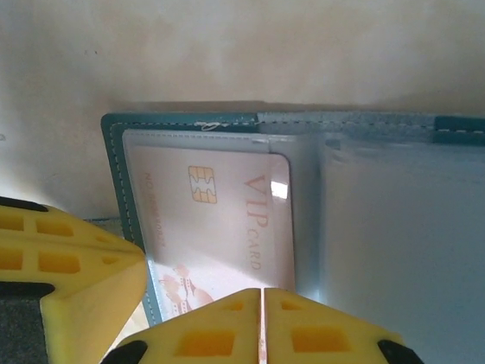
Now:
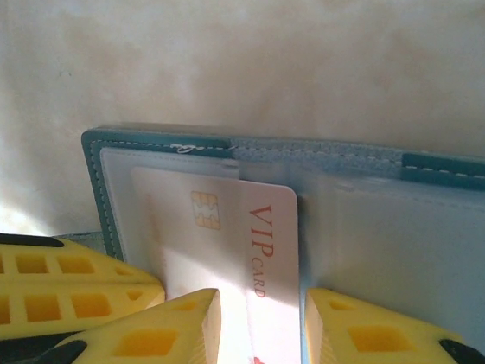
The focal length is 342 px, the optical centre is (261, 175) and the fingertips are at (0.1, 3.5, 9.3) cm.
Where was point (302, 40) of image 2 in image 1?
[342, 7]
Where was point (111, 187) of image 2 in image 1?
[132, 170]
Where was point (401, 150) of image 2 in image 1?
[433, 114]
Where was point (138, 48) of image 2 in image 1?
[170, 23]
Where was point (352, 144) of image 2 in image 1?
[382, 112]
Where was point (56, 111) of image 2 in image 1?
[79, 91]
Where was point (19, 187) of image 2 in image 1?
[35, 171]
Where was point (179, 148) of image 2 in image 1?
[203, 126]
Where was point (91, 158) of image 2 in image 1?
[110, 142]
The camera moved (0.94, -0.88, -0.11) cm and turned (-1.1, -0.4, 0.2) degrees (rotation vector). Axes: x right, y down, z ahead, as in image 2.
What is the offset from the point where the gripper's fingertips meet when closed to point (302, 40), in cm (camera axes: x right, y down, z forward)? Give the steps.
Same point in image 1: (342, 7)
Lens distortion: small
With the camera's turn undone = (342, 7) rotated by (1.1, 0.4, -0.2) degrees = (345, -2)
Parallax in x = 345 - 302 = 43 px
Pixels from centre = 345 - 261 = 84 px
Depth = (focal length · move right - pixels from centre · move ahead) / parallax = (342 · 0.94 - 84 · (-0.11)) / 43 = (321.48 - (-9.24)) / 43 = 330.72 / 43 = 7.7 cm
Right of the camera = (x - centre x) · depth / focal length = (302 - 261) · 7.7 / 342 = 0.9 cm
Down from the camera = (y - centre y) · depth / focal length = (40 - 175) · 7.7 / 342 = -3.0 cm
From the fingertips = (right, down, depth) - fingertips = (0.9, -3.0, 7.7) - (0.1, 3.5, 9.3) = (0.8, -6.5, -1.6) cm
Between the fingers? no
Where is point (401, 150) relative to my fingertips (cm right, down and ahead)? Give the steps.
Same point in image 1: (433, 114)
Lens distortion: small
With the camera's turn undone = (433, 114) rotated by (1.1, 0.4, -0.2) degrees = (436, 106)
Parallax in y = 106 - 150 = -44 px
Pixels from centre = 106 - 175 = -69 px
Depth = (focal length · move down - pixels from centre · move ahead) / parallax = (342 · (-0.88) - (-69) · (-0.11)) / (-44) = (-300.96 - 7.59) / (-44) = -308.55 / (-44) = 7.0 cm
Right of the camera = (x - centre x) · depth / focal length = (401 - 261) · 7.0 / 342 = 2.9 cm
Down from the camera = (y - centre y) · depth / focal length = (150 - 175) · 7.0 / 342 = -0.5 cm
From the fingertips = (right, down, depth) - fingertips = (2.9, -0.5, 7.0) - (0.1, 3.5, 9.3) = (2.8, -4.0, -2.3) cm
Between the fingers? no
